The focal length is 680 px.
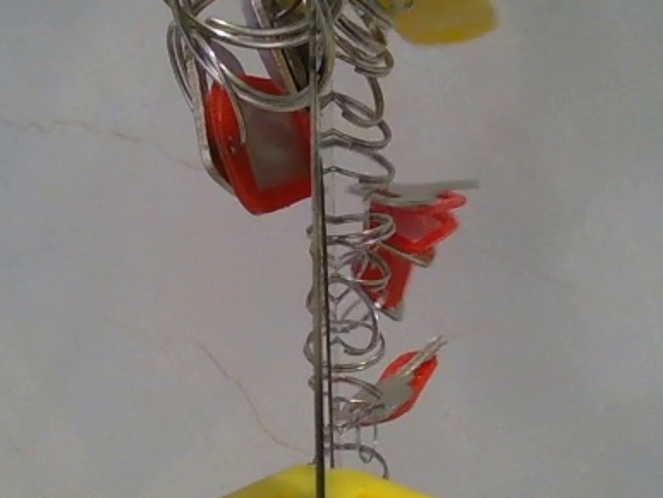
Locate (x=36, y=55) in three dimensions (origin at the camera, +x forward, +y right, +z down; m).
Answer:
(0.368, -0.163, -0.107)

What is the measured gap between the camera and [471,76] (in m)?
0.278

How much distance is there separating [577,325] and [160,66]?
0.233m

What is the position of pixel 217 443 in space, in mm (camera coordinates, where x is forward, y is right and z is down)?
(401, -68, 116)

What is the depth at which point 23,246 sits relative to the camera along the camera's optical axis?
1.373 ft

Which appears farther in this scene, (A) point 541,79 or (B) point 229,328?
(B) point 229,328

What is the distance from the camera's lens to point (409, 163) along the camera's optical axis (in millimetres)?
300

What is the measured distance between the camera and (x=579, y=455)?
309 mm

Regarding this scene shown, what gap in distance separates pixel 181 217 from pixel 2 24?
0.493 ft

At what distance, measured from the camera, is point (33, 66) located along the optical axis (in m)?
0.371

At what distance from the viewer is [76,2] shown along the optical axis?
0.346 m

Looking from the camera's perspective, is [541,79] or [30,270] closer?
[541,79]

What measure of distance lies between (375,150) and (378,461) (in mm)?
164

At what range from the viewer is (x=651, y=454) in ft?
0.967

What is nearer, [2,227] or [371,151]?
[371,151]

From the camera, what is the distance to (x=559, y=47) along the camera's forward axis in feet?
0.858

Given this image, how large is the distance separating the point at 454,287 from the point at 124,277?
19.4 centimetres
